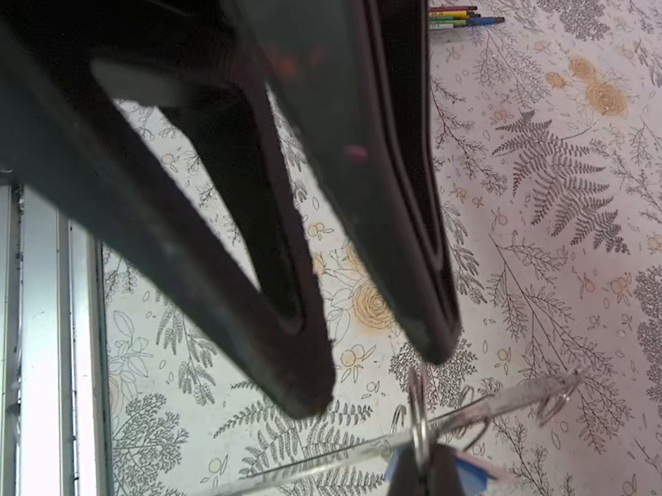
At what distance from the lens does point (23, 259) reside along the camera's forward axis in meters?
0.382

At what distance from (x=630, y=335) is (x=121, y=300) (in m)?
0.380

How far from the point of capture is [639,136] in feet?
1.369

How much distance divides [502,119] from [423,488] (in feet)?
1.324

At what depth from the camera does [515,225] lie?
38.4cm

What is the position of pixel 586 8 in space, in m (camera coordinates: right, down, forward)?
(0.295, -0.260, 0.484)

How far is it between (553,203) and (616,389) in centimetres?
15.0

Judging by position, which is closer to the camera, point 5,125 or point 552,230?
point 5,125

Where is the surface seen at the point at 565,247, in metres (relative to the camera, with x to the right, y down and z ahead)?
(0.200, 0.000, 0.374)

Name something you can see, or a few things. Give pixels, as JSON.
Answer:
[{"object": "keyring", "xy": [477, 434]}]

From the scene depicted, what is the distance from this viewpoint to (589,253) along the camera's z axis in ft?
1.222

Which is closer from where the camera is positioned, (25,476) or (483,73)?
(25,476)

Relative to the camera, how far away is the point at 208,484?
323mm

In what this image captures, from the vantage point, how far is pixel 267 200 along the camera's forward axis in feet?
0.331

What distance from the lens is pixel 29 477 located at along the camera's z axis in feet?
1.081

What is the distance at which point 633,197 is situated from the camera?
0.392m

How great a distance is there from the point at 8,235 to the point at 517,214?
0.383 meters

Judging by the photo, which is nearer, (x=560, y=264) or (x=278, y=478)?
(x=278, y=478)
